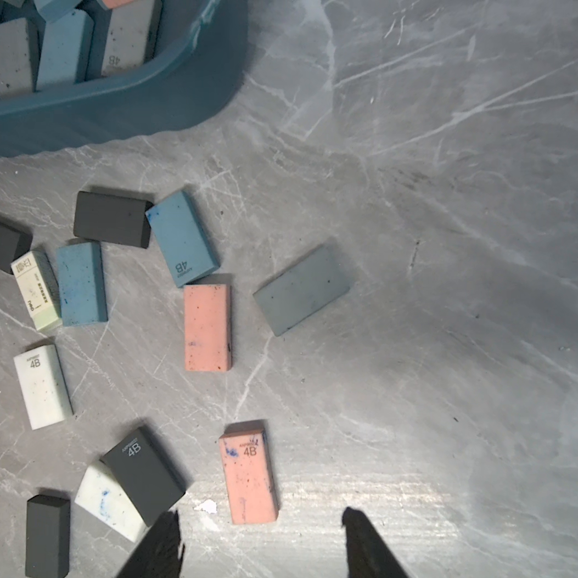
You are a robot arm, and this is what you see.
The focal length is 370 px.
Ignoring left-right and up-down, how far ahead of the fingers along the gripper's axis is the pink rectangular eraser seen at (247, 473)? Roughly 8.1 centimetres.
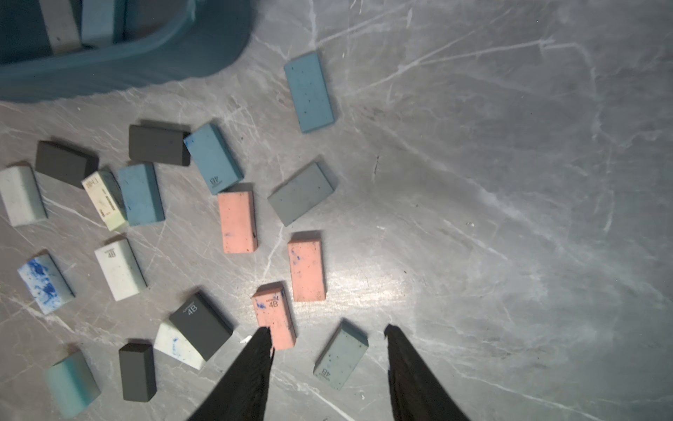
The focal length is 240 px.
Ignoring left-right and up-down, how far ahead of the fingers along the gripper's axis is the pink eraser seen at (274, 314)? Roughly 6.8 centimetres.
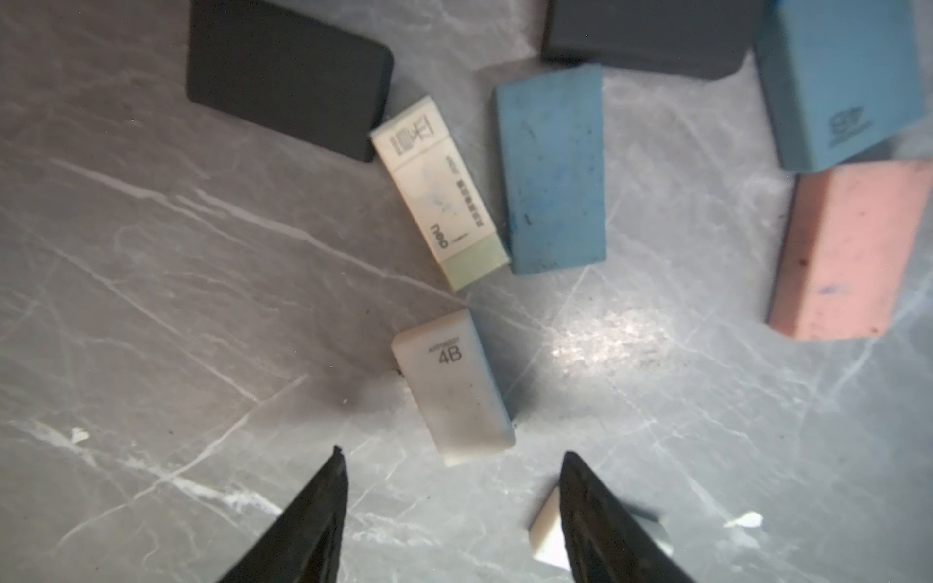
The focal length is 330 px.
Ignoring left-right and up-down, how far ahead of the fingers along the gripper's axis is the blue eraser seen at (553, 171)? Roughly 2.1 centimetres.
